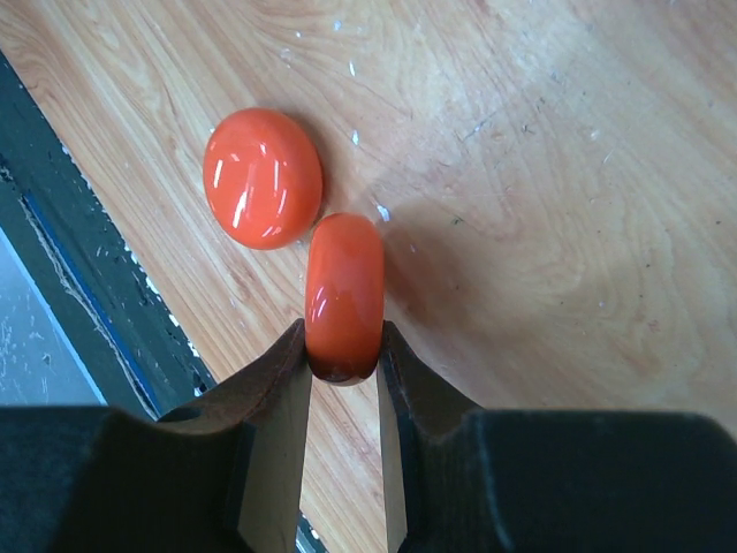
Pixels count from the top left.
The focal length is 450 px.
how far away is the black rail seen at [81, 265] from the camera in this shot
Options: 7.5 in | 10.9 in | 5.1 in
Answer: 10.9 in
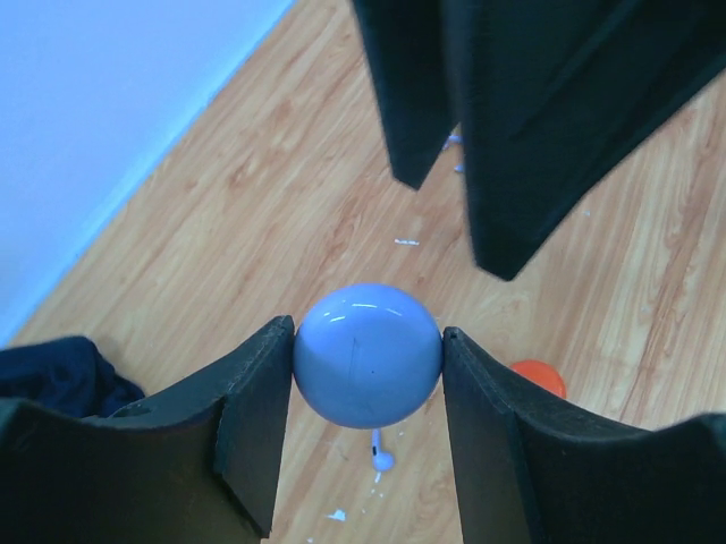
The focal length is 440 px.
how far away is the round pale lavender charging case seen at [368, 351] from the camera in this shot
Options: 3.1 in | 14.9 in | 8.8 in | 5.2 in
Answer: 5.2 in
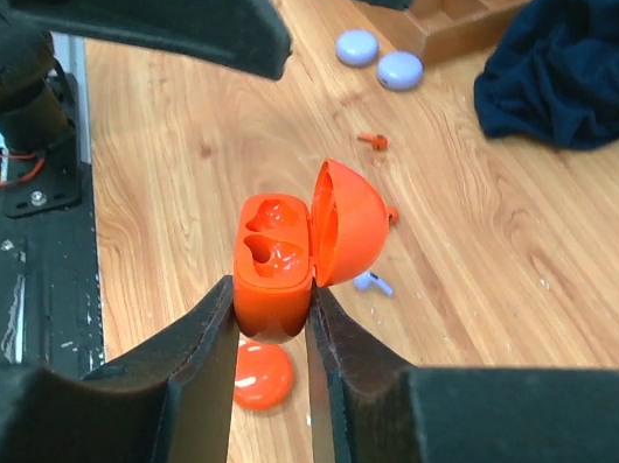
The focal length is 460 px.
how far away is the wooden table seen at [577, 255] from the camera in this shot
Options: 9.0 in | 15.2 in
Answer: 15.2 in
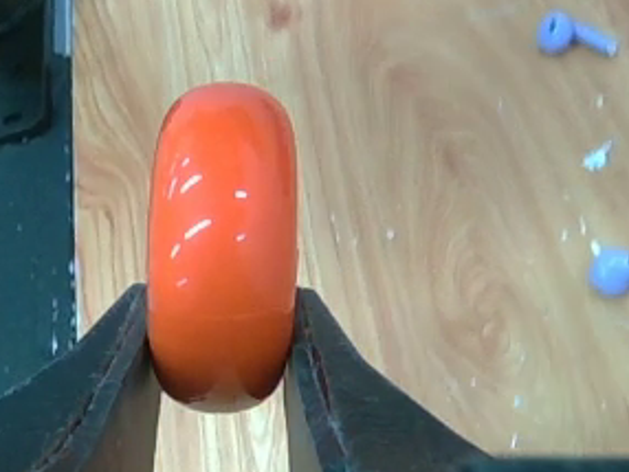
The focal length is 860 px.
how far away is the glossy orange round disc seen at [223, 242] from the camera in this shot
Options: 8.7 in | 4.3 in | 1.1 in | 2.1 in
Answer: 4.3 in
